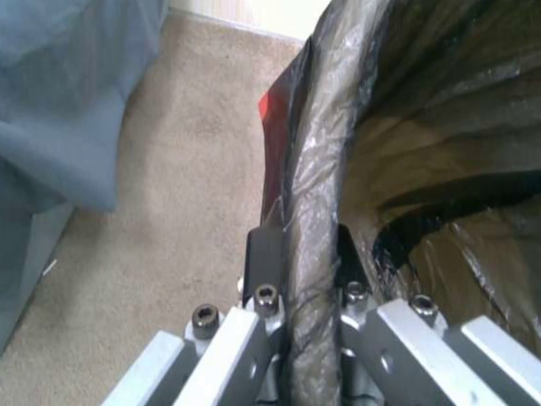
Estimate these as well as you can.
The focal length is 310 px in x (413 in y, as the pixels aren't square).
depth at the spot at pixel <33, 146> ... 0.261 m
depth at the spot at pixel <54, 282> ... 0.404 m
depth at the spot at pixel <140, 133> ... 0.570 m
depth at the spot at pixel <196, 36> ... 0.769 m
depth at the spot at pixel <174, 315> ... 0.413 m
